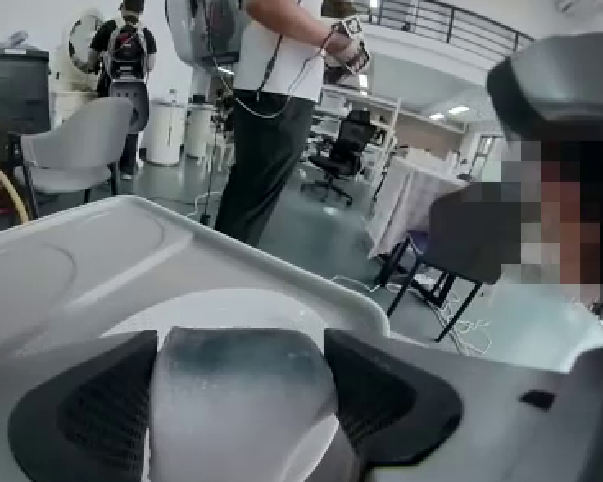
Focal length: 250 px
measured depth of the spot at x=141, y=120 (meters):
1.43
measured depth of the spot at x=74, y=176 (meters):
0.65
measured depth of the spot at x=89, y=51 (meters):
1.19
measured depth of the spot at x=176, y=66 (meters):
2.44
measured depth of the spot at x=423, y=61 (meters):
3.62
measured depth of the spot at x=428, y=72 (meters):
3.94
